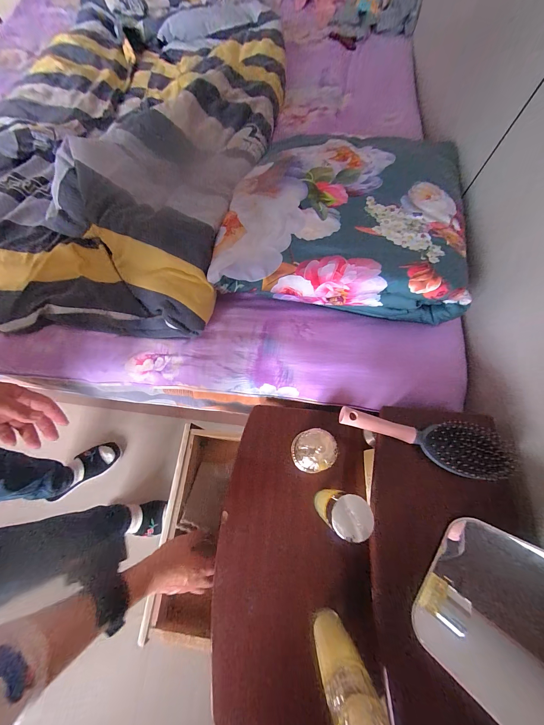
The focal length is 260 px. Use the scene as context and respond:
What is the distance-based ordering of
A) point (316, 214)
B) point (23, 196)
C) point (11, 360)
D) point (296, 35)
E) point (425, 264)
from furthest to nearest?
point (296, 35)
point (23, 196)
point (11, 360)
point (316, 214)
point (425, 264)

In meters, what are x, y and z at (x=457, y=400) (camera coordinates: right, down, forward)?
(0.326, 0.067, 0.455)

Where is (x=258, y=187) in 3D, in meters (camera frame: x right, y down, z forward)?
(-0.027, -0.343, 0.508)

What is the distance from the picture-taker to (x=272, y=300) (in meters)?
0.541

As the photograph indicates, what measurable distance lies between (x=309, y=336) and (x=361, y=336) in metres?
0.099

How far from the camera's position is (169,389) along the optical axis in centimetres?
53.4

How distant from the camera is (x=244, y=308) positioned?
1.764 ft

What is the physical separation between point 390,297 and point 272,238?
235 mm

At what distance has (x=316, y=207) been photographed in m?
0.482

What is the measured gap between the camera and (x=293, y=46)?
3.446 ft

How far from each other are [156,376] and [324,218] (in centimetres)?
43.9

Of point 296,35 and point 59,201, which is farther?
point 296,35

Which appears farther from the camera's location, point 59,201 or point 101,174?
point 59,201

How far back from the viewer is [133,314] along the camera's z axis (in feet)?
1.679

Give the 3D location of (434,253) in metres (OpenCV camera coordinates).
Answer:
(0.281, -0.188, 0.447)

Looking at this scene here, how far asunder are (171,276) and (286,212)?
243 millimetres

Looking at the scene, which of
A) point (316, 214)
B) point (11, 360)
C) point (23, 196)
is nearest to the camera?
point (316, 214)

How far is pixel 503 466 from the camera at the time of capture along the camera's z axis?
1.059 feet

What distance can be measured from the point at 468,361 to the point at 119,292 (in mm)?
680

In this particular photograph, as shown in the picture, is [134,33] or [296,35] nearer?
[134,33]

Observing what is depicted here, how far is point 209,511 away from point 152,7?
1.699 metres

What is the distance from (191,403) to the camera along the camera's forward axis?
60.2 centimetres

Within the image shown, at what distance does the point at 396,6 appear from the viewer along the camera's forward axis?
41.00 inches
